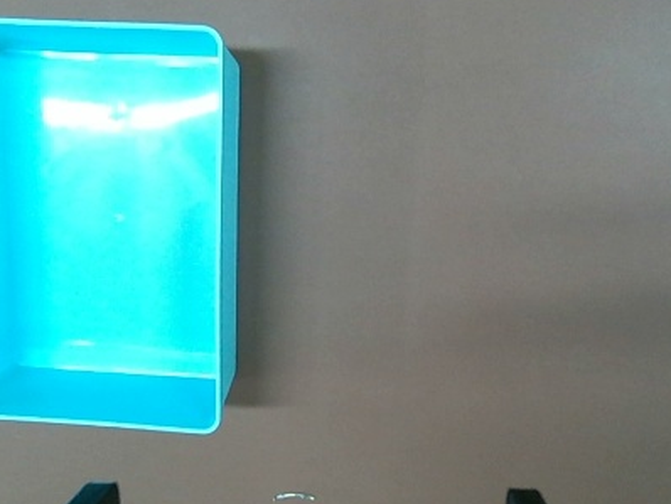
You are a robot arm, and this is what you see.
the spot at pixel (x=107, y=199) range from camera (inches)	24.2
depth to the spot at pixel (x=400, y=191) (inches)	23.4
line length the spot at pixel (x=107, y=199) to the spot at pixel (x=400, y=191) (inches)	10.7
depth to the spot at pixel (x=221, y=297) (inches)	21.1
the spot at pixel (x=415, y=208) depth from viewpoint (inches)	23.5
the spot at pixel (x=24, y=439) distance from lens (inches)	26.0
